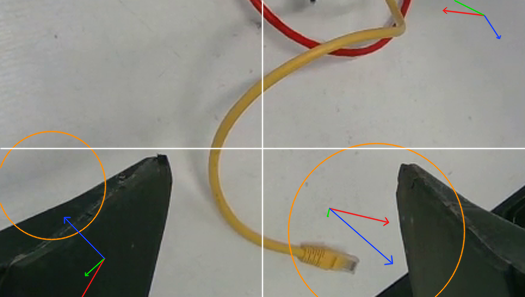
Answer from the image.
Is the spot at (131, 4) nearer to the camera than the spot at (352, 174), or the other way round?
The spot at (131, 4) sits closer.
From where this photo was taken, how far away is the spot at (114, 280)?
Close to 11.2 centimeters.
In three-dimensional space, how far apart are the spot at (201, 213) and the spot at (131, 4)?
Around 13.0 centimeters, point to point.
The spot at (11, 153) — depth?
Looks like 26.6 centimeters.
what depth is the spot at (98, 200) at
That's 11.2 centimeters.
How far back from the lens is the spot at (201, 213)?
32.2 centimeters, roughly.
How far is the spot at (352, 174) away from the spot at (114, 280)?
29.2 centimeters or so.
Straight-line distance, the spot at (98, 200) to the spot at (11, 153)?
17.8 centimeters or so.
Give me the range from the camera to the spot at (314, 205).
Roughly 36.8 centimeters from the viewpoint.
